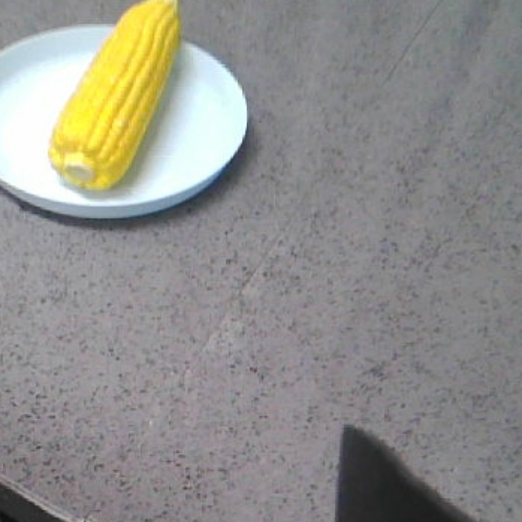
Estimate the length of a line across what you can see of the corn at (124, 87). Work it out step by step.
True size ~ 4.9 cm
Edge pixels: (87, 69), (158, 104)
Apparent size = sqrt((158 - 87)**2 + (104 - 69)**2) = 79 px
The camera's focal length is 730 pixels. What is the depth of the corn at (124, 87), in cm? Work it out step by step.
Distance = focal length * true size / apparent size = 730 * 4.9 / 79 = 45.3 cm
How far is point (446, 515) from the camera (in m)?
0.090
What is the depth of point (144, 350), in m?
0.382
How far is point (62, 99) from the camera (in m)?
0.507
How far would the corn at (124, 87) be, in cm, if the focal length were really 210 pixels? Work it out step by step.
Distance = focal length * true size / apparent size = 210 * 4.9 / 79 = 13.0 cm
